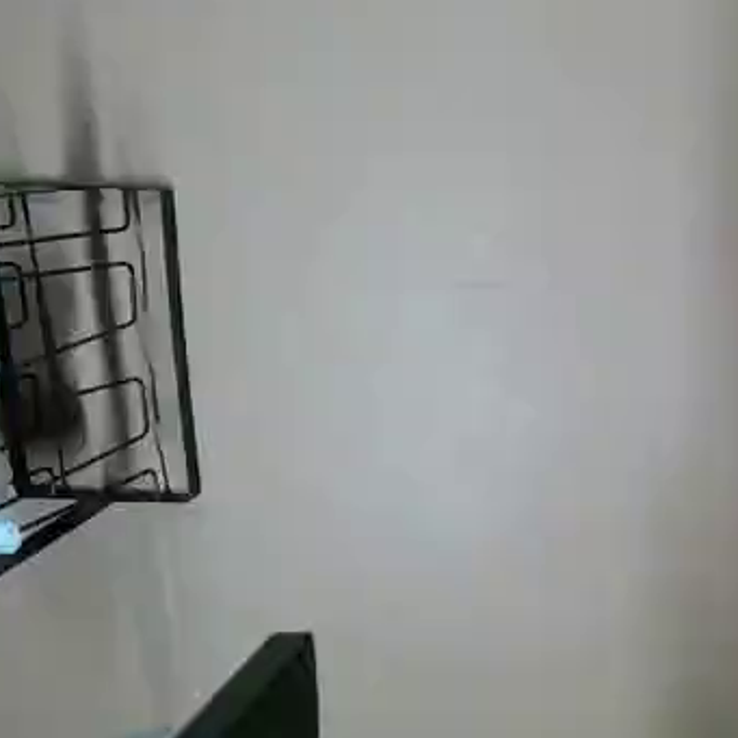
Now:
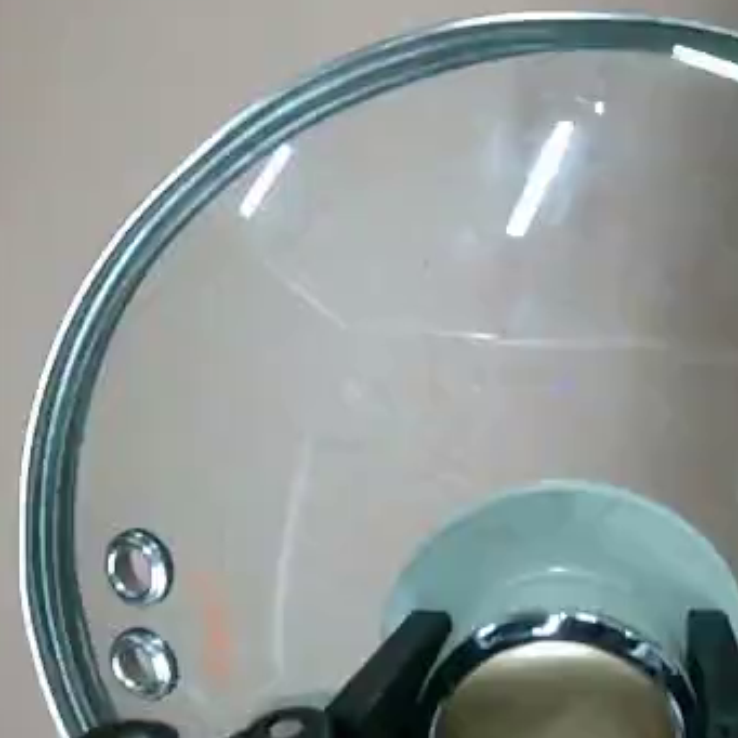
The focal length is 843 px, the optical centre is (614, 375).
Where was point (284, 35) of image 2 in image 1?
out of view
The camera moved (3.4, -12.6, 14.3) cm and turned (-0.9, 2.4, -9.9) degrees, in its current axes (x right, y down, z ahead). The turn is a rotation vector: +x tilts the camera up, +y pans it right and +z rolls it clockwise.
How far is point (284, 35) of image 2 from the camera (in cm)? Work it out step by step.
Same point in image 1: out of view, so can't triangulate
Estimated depth ≈ 38.9 cm
